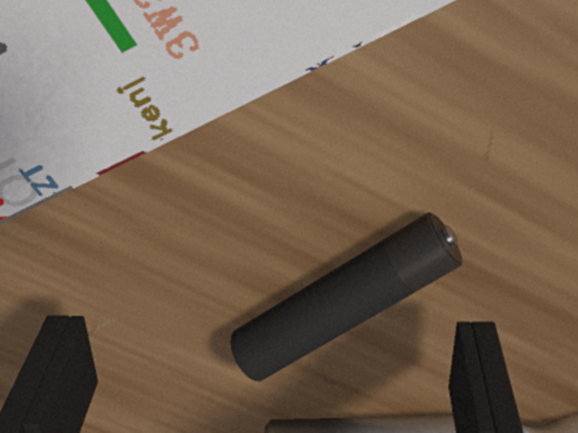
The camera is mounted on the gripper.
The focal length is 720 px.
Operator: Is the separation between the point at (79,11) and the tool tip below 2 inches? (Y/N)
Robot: N
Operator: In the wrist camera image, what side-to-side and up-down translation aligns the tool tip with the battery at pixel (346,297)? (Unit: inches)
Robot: Right 0.5 inches, then up 0.3 inches
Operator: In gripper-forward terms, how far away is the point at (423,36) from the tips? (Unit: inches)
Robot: About 0.6 inches
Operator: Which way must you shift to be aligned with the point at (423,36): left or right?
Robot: Right
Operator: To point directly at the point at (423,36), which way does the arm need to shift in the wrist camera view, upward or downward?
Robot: Up
